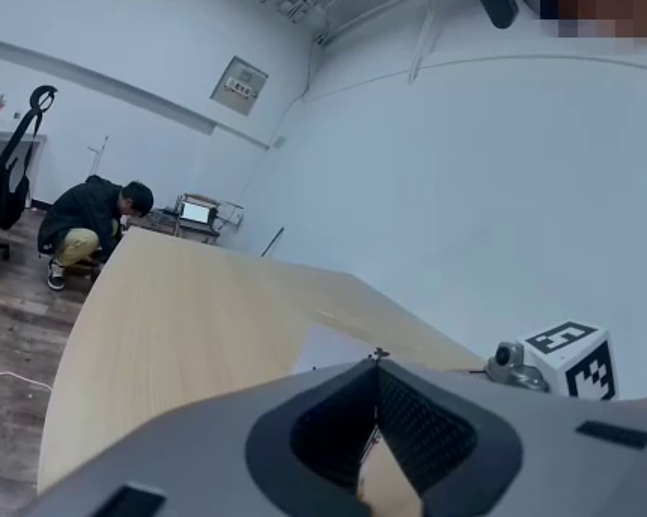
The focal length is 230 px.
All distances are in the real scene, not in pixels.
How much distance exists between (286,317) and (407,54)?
187.6cm

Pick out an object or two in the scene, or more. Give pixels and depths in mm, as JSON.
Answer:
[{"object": "table", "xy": [197, 320], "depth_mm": 420}]

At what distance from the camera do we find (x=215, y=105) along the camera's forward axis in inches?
84.44

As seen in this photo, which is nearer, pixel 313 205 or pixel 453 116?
pixel 453 116

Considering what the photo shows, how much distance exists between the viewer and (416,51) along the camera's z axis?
3.562ft

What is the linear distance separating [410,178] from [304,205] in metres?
0.951

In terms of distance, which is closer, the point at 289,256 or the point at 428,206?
the point at 428,206

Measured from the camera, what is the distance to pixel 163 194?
7.674ft

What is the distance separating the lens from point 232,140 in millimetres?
2412

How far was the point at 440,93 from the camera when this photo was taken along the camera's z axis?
961 millimetres

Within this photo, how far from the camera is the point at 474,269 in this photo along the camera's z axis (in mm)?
739

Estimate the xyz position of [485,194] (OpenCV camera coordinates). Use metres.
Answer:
(0.640, -0.259, 0.736)

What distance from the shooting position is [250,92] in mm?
2236

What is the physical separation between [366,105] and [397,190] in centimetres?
84.7

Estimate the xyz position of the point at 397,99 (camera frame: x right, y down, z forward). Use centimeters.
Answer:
(44.1, -103.0, 120.7)

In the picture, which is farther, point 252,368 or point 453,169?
point 453,169

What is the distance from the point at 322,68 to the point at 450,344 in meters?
3.076

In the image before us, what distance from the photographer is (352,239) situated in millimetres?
1304
